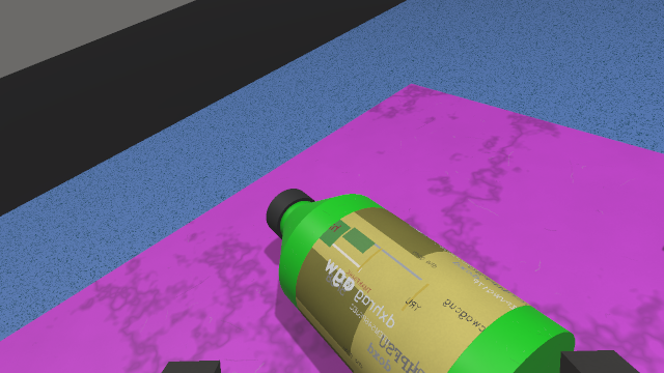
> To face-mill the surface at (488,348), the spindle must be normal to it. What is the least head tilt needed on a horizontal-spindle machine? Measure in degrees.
83
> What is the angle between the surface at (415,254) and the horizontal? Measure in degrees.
15
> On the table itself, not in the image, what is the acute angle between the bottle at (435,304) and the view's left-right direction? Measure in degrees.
54
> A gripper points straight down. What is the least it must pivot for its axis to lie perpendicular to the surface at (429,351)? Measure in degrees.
32
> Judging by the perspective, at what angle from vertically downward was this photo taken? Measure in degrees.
53
